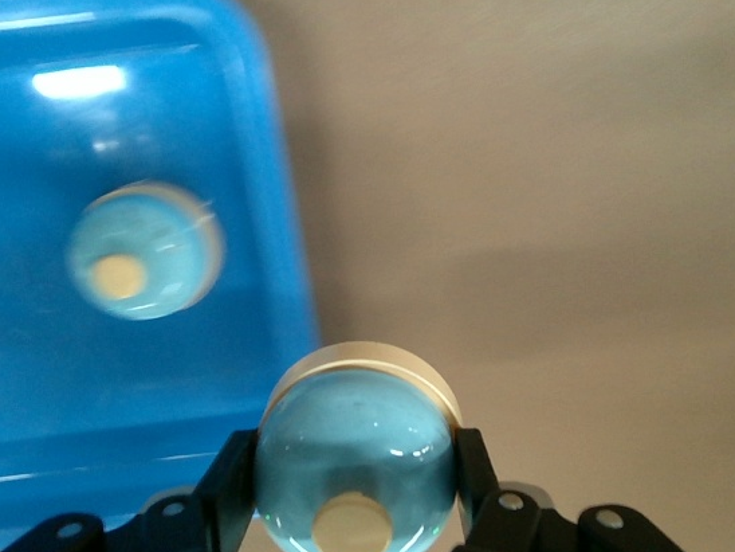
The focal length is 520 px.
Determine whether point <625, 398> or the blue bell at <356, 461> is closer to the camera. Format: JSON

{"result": "blue bell at <356, 461>"}

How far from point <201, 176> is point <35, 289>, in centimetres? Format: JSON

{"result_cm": 10.7}

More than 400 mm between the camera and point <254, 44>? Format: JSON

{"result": false}

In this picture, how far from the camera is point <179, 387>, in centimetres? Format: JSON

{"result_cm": 28.9}

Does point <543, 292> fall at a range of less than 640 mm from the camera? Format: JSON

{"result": true}

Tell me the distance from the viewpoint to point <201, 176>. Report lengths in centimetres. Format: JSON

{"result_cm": 24.8}

